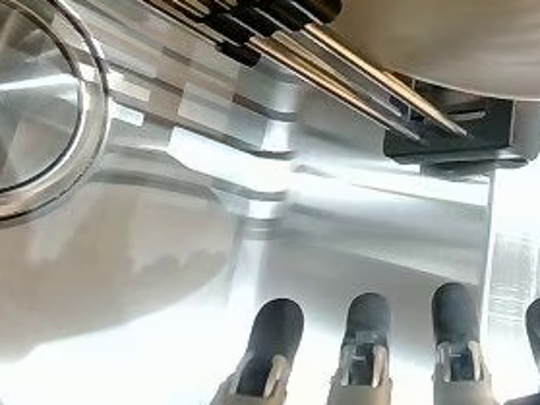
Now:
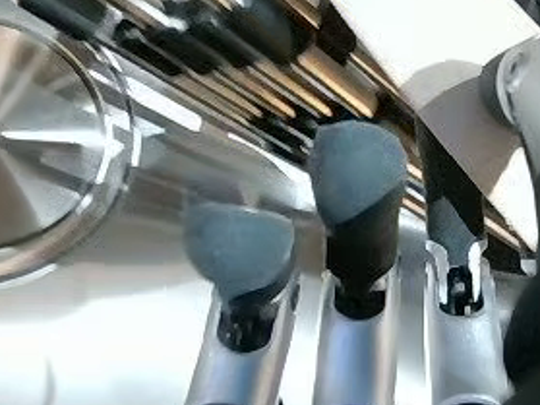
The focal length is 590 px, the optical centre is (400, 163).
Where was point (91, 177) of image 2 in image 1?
[72, 128]
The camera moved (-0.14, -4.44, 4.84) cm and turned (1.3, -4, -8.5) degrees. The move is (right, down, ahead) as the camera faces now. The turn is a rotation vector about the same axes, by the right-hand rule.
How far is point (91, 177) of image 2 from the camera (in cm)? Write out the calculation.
In image 1: (72, 128)
Lens distortion: small
With the camera's turn undone = (72, 128) rotated by (-1.3, 4, 8.5) degrees = (132, 99)
Disparity in y = 99 - 177 = -78 px
Pixels from centre = 99 - 163 = -64 px
Depth = (focal length · move down - pixels from centre · move ahead) / disparity = (590 · (-4.44) - (-64) · 4.84) / (-78) = (-2619.6 - (-309.76)) / (-78) = -2309.84 / (-78) = 29.6 cm
